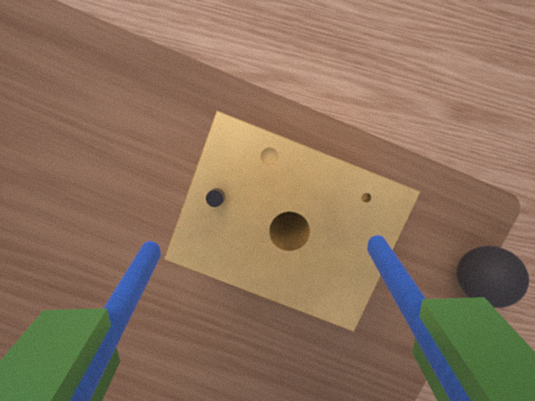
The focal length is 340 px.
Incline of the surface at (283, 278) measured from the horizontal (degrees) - 0 degrees
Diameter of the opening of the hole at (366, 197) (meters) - 0.005 m
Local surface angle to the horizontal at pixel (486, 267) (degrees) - 52 degrees
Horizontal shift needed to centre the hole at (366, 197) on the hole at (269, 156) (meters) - 0.051 m
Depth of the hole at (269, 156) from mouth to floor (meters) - 0.004 m
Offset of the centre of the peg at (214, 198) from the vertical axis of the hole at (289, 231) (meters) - 0.040 m
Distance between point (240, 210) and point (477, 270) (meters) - 0.156 m
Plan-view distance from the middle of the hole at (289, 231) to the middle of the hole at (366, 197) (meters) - 0.041 m
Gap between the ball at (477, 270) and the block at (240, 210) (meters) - 0.069 m
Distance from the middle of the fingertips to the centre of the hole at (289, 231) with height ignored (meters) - 0.011 m
